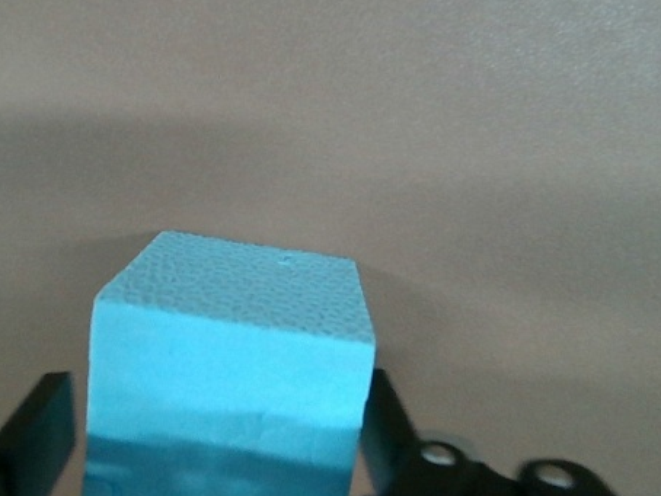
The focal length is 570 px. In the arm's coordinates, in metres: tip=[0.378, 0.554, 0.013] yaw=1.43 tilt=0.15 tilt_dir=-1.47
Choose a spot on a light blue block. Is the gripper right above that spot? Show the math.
Light blue block: pixel (230, 380)
Going straight down, the gripper lands at: (216, 384)
Error right in the image ~ 0.012 m
Error up in the image ~ 0.027 m
Image right, in the arm's axes = (cos(yaw), sin(yaw)) = (cos(1.43), sin(1.43)) = (0.140, 0.990)
Image up, in the arm's axes = (-sin(yaw), cos(yaw)) = (-0.990, 0.140)
Move = error right * image right + error up * image up = 0.012 * (0.140, 0.990) + 0.027 * (-0.990, 0.140) = (-0.025, 0.016) m
Goal = tip + move = (0.378, 0.554) + (-0.025, 0.016) = (0.353, 0.570) m
Distance to move = sqrt((-0.025)**2 + 0.016**2) = 0.030 m
Lined up (within 0.02 m)? 0.030 >= 0.02, so no
